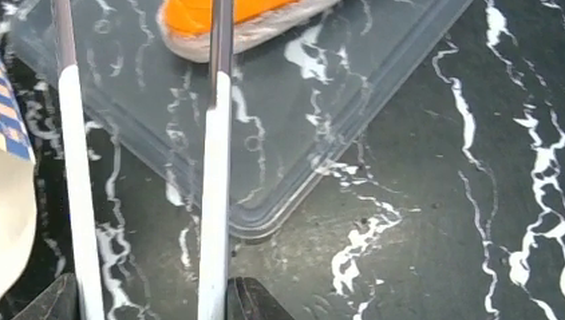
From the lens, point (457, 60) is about 0.417 meters away.
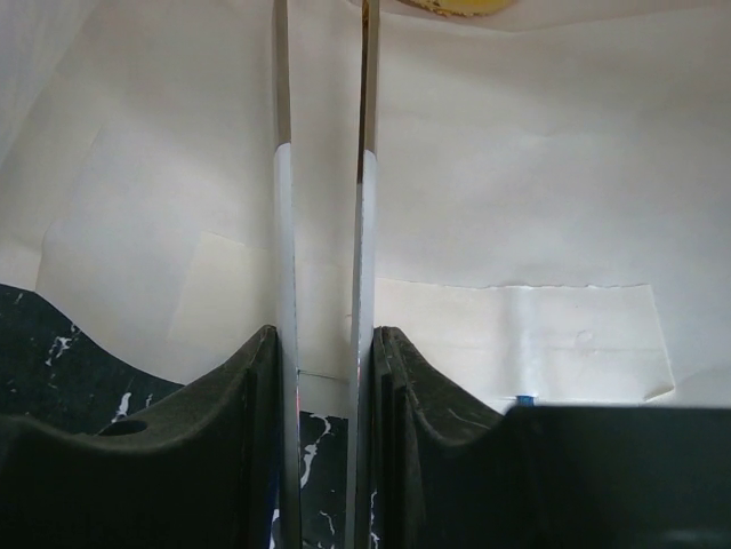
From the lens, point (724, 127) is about 0.261 meters away.
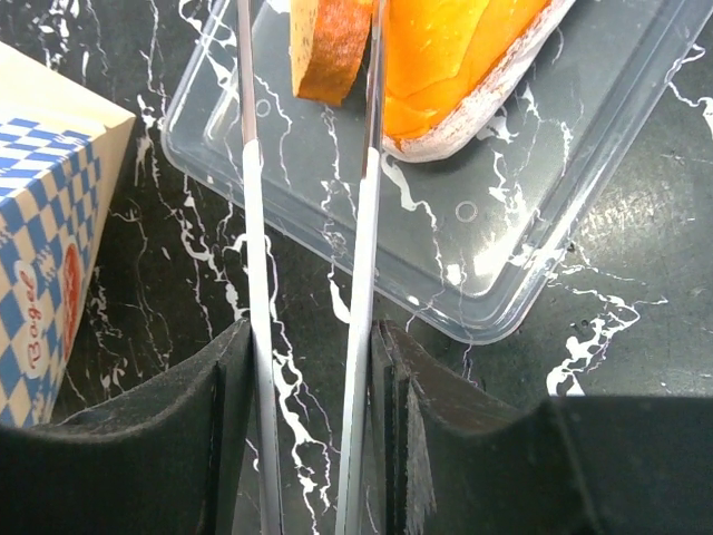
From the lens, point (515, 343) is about 0.246 meters away.
